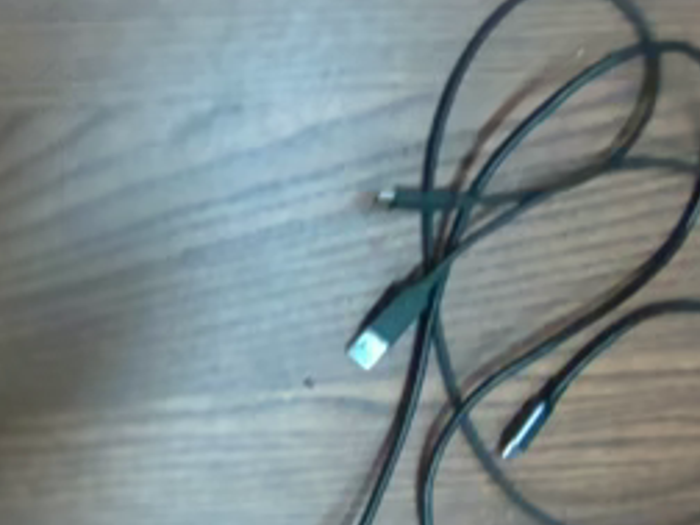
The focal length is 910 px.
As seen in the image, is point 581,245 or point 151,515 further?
point 581,245

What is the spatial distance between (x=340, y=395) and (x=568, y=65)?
173 millimetres

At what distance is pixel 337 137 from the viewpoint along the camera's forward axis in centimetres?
37.7

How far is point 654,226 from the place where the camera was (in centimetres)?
41.9

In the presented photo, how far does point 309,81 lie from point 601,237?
0.483 feet

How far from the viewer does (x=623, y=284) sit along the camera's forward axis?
16.40 inches

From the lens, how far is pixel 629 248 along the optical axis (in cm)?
41.6

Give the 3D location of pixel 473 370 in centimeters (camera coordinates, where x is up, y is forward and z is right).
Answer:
(-4.8, 40.0, 5.3)

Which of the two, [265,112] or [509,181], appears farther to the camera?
[509,181]

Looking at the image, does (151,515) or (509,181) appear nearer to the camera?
(151,515)

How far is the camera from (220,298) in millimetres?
368

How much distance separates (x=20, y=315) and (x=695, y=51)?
1.026 feet

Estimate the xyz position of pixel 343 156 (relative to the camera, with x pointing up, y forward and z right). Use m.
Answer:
(0.044, 0.378, -0.004)

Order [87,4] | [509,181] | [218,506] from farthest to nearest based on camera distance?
[509,181]
[218,506]
[87,4]

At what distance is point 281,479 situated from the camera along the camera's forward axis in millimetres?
380

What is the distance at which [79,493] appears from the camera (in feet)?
1.17

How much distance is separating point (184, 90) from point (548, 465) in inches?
9.02

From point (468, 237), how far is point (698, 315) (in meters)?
0.12

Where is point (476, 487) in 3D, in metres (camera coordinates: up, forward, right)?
(-0.100, 0.404, 0.055)

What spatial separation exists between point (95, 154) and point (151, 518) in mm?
151

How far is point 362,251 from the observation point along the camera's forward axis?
383 mm

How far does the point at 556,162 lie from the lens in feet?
1.33

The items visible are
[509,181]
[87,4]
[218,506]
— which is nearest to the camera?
[87,4]
